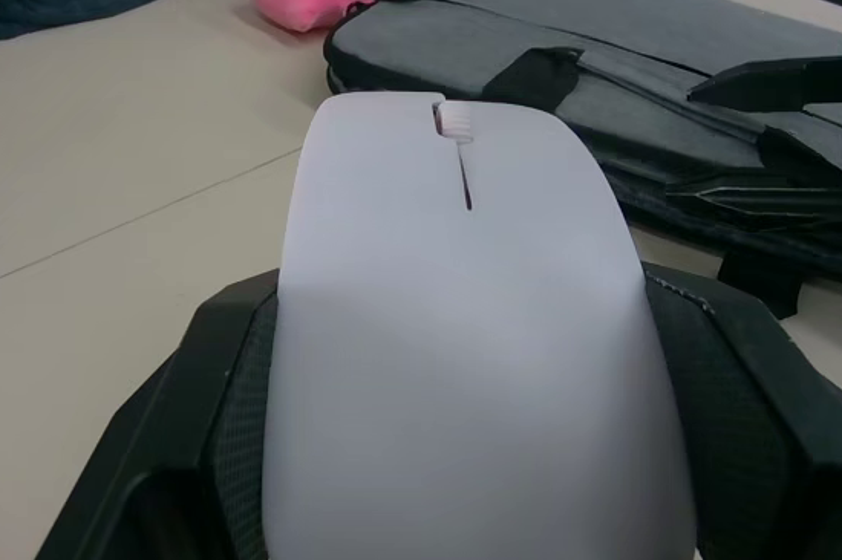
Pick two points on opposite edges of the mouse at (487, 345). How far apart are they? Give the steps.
True size ≈ 5.1 cm
Endpoints: (274, 345), (659, 345)
Size in pixels = 659 - 274 = 385 px
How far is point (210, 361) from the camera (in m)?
0.067
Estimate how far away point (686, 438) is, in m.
0.075
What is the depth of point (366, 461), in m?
0.070
